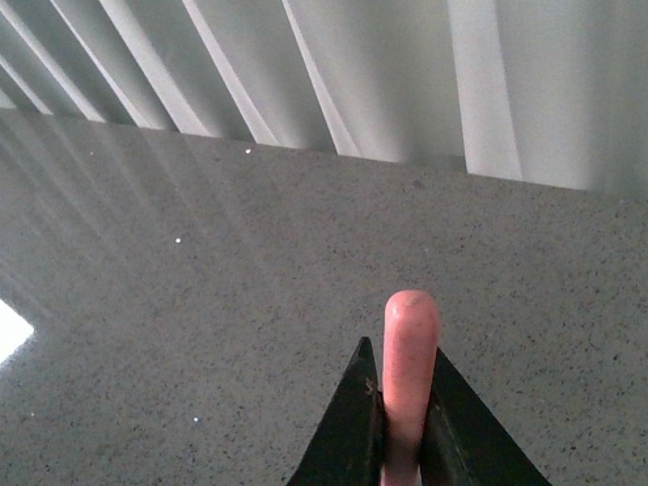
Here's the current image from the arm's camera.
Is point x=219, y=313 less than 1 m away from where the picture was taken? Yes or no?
Yes
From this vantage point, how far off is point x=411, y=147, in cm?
54.4 cm
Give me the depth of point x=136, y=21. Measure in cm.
61.1 cm
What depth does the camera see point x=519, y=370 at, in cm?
33.7 cm
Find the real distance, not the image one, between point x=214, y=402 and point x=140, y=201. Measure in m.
0.356 m
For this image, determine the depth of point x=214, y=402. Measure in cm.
40.3 cm
